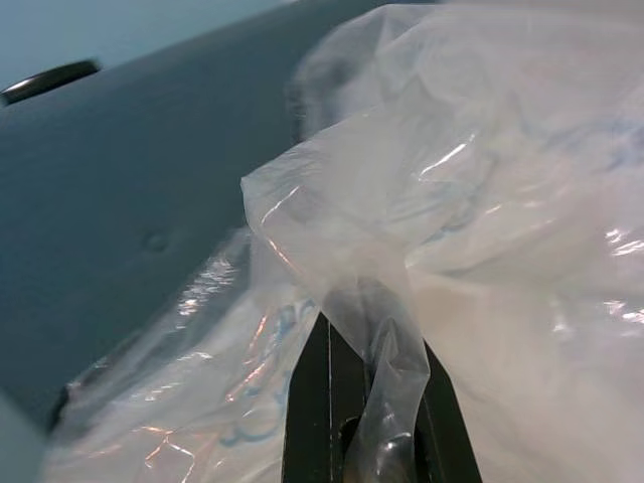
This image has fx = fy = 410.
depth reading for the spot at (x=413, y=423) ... 7 cm
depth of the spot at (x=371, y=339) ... 8 cm
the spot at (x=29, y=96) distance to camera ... 46 cm
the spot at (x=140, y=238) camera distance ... 50 cm
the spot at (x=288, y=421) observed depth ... 7 cm
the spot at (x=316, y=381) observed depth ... 7 cm
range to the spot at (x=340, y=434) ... 7 cm
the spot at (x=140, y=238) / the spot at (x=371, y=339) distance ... 48 cm
